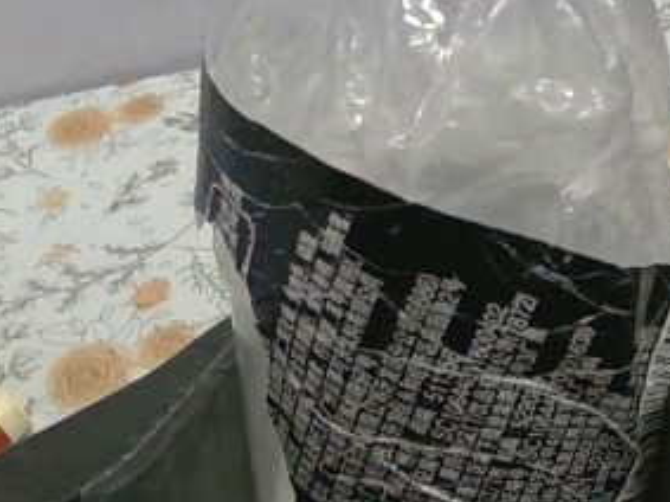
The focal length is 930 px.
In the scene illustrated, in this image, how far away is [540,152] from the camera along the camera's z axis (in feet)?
0.288

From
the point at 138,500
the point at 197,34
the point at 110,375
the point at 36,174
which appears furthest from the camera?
the point at 197,34

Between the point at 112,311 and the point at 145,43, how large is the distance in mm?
216

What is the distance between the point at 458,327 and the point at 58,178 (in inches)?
20.95

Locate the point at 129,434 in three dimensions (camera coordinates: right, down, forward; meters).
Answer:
(-0.020, 0.018, 0.096)

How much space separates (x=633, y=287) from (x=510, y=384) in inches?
0.63

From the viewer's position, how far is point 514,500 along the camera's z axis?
10.0 centimetres

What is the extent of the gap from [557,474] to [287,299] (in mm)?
34

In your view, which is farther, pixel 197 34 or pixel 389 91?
pixel 197 34

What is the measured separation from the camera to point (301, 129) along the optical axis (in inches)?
3.59

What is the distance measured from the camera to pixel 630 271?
0.091 metres

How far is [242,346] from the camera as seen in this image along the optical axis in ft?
0.367

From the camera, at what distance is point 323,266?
9.4 cm

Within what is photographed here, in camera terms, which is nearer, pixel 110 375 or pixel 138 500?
pixel 138 500

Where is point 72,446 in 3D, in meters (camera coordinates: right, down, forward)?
(-0.025, 0.018, 0.093)

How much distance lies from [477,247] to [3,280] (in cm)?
49.1

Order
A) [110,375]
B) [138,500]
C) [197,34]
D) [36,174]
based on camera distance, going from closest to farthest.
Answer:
1. [138,500]
2. [110,375]
3. [36,174]
4. [197,34]

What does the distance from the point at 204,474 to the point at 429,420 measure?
2.6 centimetres

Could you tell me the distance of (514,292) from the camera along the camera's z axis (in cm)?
8.9

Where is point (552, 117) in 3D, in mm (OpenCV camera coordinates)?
(21, -13, 88)

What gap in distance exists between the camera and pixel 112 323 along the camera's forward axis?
1.656 ft

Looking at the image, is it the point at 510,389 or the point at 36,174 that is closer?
the point at 510,389

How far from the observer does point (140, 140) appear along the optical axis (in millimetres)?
605
